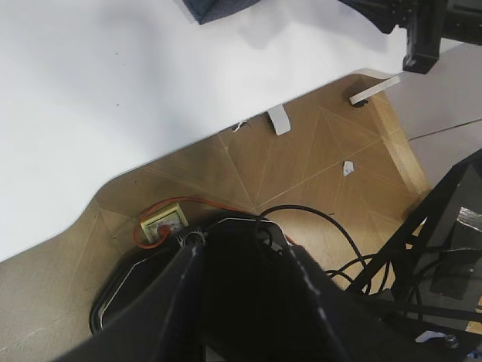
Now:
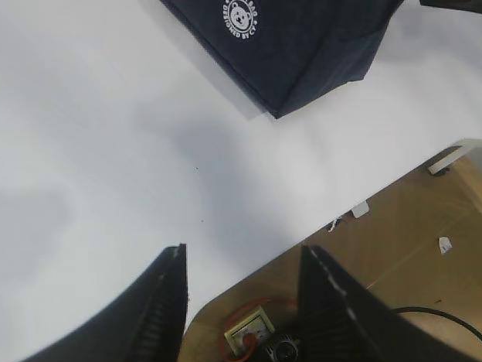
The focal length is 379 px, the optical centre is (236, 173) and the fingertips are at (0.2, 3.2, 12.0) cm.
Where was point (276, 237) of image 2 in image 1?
[188, 127]
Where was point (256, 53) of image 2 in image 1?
out of view
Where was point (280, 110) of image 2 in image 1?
[204, 18]
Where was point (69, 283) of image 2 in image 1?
out of view
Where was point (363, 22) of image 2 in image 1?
out of view
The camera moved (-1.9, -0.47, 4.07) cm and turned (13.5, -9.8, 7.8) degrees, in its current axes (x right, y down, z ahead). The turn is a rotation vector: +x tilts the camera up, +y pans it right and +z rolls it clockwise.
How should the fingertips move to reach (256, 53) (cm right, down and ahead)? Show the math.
In image 1: out of view, so can't triangulate
Depth ≈ 32.1 cm
Right of the camera = (x - centre x) · depth / focal length = (256 - 236) · 32.1 / 379 = 1.7 cm
Down from the camera = (y - centre y) · depth / focal length = (53 - 173) · 32.1 / 379 = -10.2 cm
Offset = (right, down, depth) - fingertips = (1.7, -10.2, 32.1) - (0.2, 3.2, 12.0) = (1.5, -13.4, 20.1) cm
Is that point where the fingertips would close? no
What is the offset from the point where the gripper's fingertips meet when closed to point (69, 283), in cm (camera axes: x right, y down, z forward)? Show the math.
In image 1: out of view, so can't triangulate
Depth ≈ 28.6 cm
Right of the camera ≈ -12.4 cm
Down from the camera ≈ 8.2 cm
Offset = (right, down, depth) - fingertips = (-12.4, 8.2, 28.6) - (0.2, 3.2, 12.0) = (-12.6, 5.0, 16.6) cm
Is that point where the fingertips would close? no
